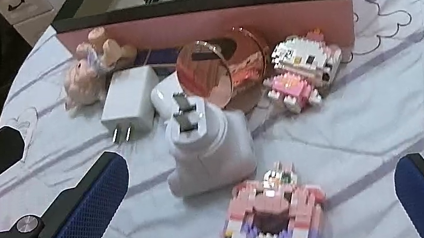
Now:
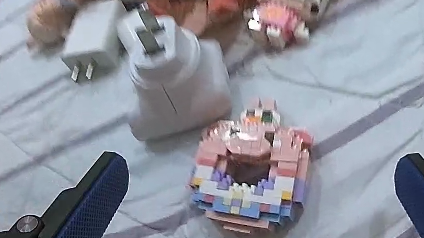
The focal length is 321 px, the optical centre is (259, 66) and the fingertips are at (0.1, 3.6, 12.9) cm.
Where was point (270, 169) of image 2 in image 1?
[289, 222]
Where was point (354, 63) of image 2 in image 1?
[361, 125]
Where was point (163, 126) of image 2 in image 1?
[198, 186]
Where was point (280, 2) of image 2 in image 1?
[295, 72]
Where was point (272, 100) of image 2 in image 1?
[291, 163]
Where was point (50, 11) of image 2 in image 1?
[85, 77]
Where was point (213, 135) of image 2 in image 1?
[241, 194]
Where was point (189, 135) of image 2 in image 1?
[220, 192]
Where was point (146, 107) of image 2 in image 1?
[183, 172]
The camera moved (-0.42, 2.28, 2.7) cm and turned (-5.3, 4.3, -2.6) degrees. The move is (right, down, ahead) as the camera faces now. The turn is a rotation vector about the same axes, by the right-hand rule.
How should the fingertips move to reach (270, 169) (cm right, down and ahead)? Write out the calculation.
In image 1: (289, 222)
Lens distortion: too large to triangulate
Depth by eye ≈ 13.0 cm
Right of the camera = (x − centre x) × depth / focal length = (270 − 259) × 13.0 / 321 = 0.4 cm
Down from the camera = (y − centre y) × depth / focal length = (169 − 66) × 13.0 / 321 = 4.2 cm
From the fingertips = (right, down, depth) − fingertips = (0.4, 4.2, 13.0) − (0.1, 3.6, 12.9) = (0.3, 0.6, 0.1) cm
Would closing now pinch that exact spot? yes
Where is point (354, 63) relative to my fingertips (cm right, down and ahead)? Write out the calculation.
In image 1: (361, 125)
Lens distortion: too large to triangulate
Depth by eye ≈ 17.4 cm
Right of the camera ≈ 5.3 cm
Down from the camera ≈ -0.1 cm
From the fingertips = (right, down, depth) − fingertips = (5.3, -0.1, 17.4) − (0.1, 3.6, 12.9) = (5.2, -3.7, 4.5) cm
Would closing now pinch that exact spot? no
